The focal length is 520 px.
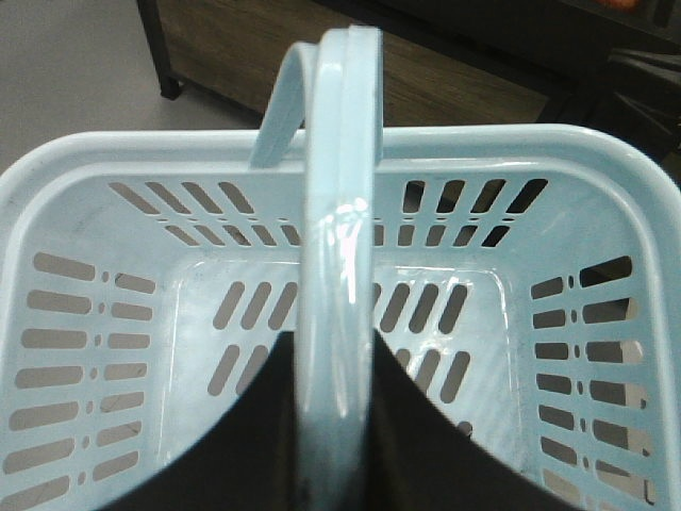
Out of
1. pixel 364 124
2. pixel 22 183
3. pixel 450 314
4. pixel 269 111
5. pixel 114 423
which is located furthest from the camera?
pixel 450 314

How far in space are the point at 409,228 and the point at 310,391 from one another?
0.23 meters

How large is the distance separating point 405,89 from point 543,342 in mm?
939

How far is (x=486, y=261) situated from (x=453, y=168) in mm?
123

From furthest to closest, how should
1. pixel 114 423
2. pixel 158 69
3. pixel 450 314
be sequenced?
pixel 158 69, pixel 450 314, pixel 114 423

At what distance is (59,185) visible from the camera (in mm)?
229

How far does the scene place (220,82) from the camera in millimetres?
1438

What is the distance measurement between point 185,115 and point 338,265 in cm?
159.1

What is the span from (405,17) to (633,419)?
94.3 cm

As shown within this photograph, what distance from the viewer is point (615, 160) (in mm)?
195

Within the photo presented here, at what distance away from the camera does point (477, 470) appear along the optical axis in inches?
2.62

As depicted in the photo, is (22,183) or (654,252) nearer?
(654,252)

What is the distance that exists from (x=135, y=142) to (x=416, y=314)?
191mm

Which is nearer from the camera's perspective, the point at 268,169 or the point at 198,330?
the point at 268,169

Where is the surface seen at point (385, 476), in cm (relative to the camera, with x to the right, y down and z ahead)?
(0.7, 3.1, 6.8)

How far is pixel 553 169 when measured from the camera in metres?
0.21

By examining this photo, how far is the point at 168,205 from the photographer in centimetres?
27.2

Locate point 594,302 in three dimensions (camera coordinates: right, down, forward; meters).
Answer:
(0.119, 0.031, 0.237)

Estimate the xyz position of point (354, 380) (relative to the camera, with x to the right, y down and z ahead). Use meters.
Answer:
(0.004, 0.024, 0.087)

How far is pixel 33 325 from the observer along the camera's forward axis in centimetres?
22.9

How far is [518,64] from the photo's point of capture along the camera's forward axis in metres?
0.98

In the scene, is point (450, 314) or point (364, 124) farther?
point (450, 314)

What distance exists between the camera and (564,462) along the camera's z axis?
25.8 cm
